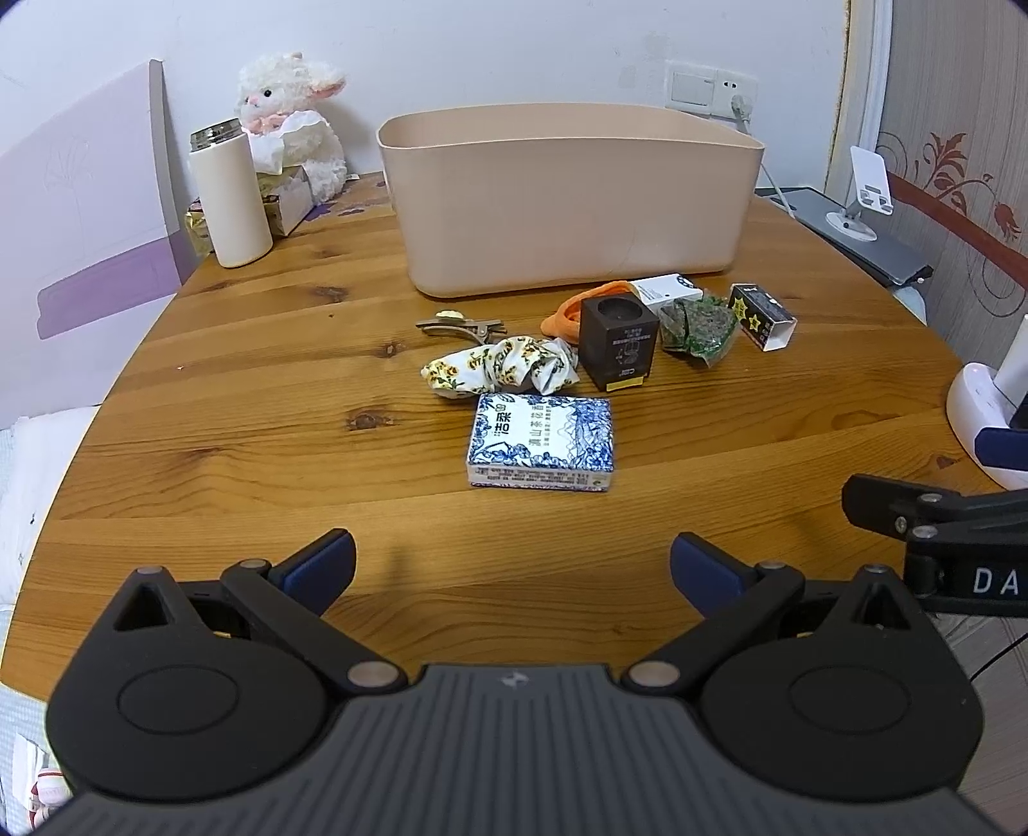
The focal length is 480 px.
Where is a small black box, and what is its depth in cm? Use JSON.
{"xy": [762, 316], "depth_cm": 28.6}
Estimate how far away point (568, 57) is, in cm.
55.8
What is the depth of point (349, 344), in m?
0.304
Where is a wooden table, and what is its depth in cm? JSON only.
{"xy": [257, 386], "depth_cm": 27.5}
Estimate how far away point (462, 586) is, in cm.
18.2
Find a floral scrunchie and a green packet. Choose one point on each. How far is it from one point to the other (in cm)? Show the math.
Floral scrunchie: pixel (502, 367), depth ≈ 23.3 cm
Green packet: pixel (701, 325), depth ≈ 26.4 cm
Offset in the image plane ≈ 11.9 cm
Depth offset = 26.4 - 23.3 = 3.1 cm
Straight-line distance = √(offset in the image plane² + depth offset²) = √(11.9² + 3.1²) = 12.3 cm
